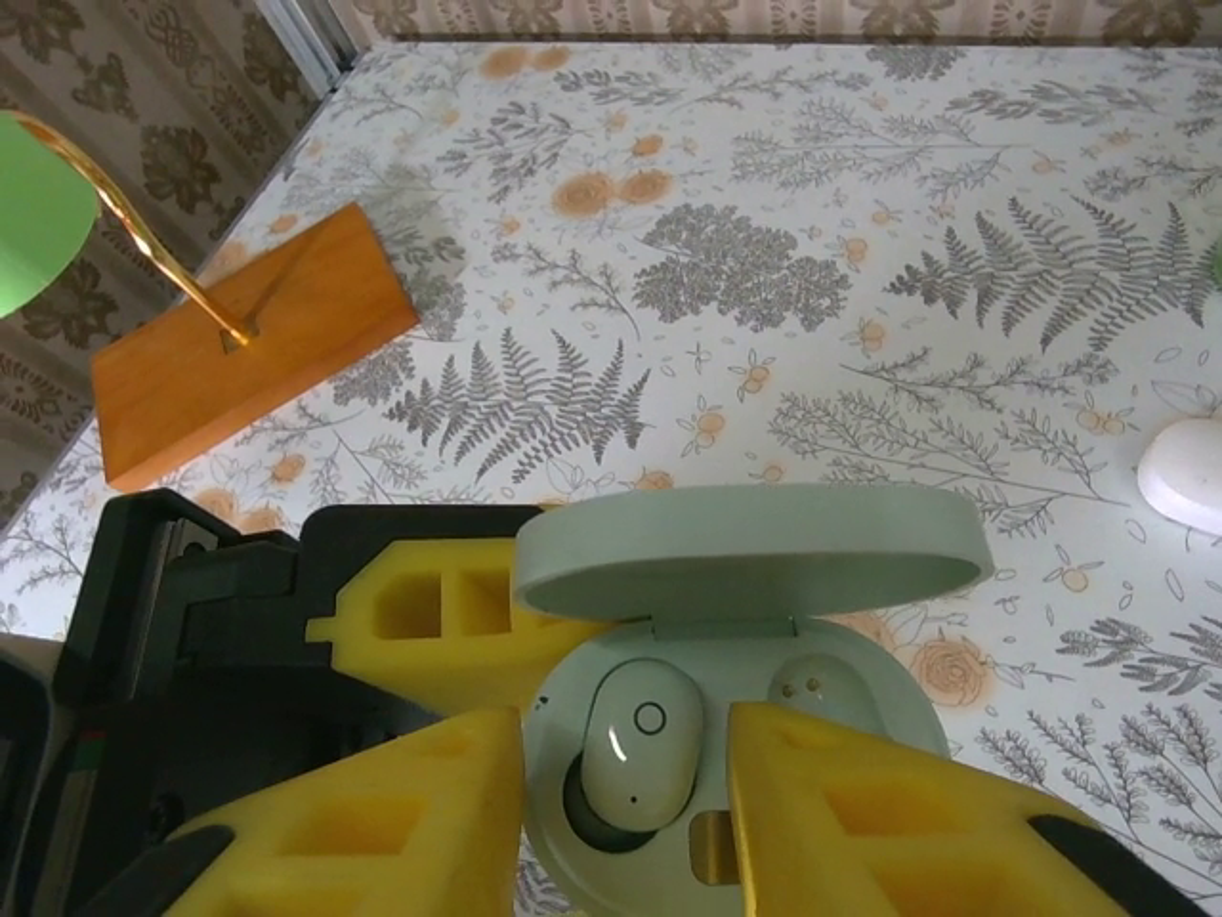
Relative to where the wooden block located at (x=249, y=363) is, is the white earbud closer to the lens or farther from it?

closer

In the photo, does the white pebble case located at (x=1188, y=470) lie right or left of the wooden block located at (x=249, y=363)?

right

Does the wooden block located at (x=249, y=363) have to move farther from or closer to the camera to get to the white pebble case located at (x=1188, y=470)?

closer

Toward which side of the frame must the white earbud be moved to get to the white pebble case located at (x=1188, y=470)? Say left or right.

right

